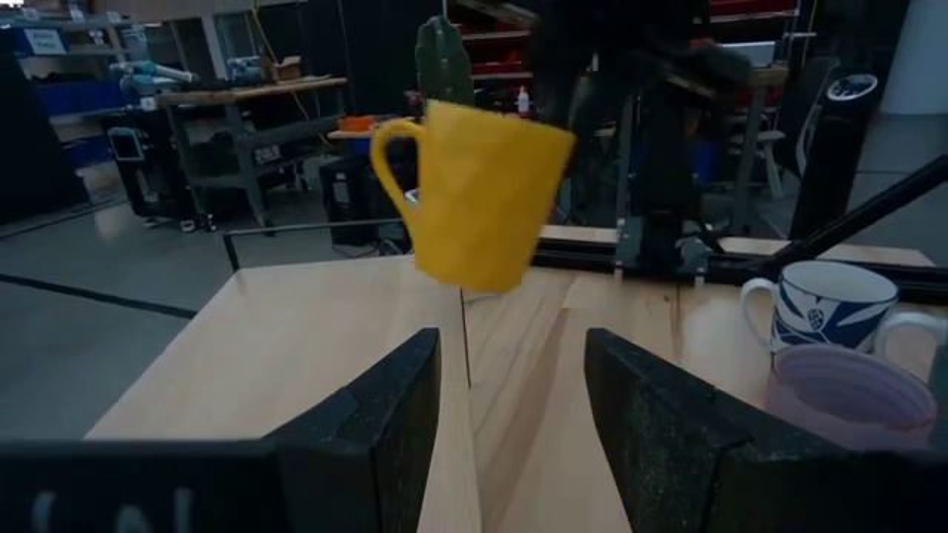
1. Looking through the wrist camera, on which side of the gripper would you not find the lilac ribbed mug at column 840, row 393: right or left?
left
2. If the camera had to face the lilac ribbed mug at column 840, row 393 squarely, which way would it rotate, right or left?
right
3. If pixel rows were numbered from the bottom of the photo upward, which of the handle at column 759, row 283 or the lilac ribbed mug at column 840, row 393 would sit on a higher-numbered row?
the handle
